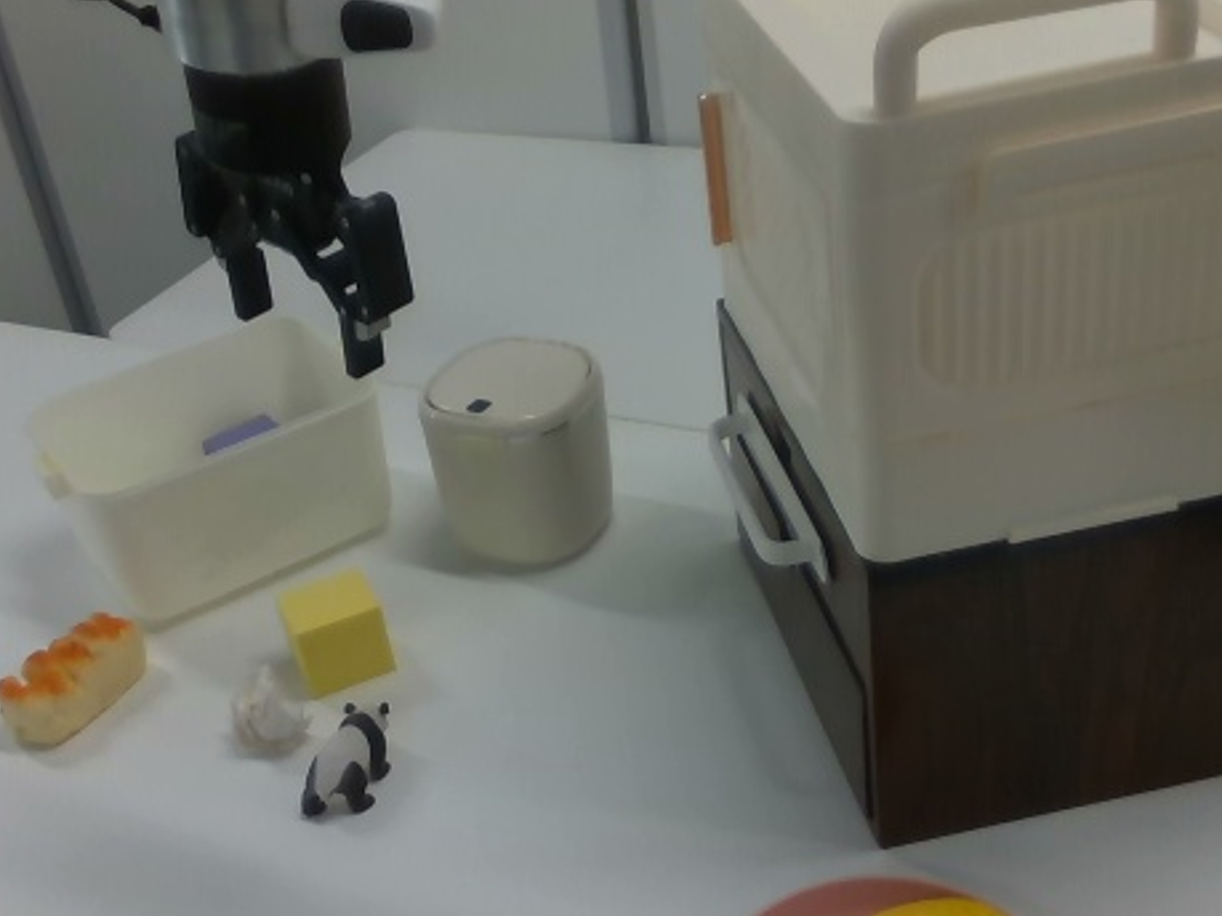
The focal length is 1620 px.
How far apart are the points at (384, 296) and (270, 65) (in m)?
0.126
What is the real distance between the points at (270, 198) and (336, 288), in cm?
5.7
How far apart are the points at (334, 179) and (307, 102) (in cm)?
4.4
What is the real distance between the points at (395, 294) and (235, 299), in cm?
12.4
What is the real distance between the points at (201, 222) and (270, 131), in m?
0.123
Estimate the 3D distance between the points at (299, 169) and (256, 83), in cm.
4.4
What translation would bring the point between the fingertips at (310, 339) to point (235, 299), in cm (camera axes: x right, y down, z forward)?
-4.3, -2.3, 1.0
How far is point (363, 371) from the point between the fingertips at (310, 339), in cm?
4.9
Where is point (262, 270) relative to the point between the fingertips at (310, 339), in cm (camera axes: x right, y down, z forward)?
-2.9, -4.0, 1.3
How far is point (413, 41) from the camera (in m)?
0.748
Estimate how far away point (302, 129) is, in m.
0.769
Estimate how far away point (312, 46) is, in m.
0.739
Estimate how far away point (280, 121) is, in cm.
76.2
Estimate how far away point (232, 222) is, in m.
0.838
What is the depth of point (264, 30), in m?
0.729
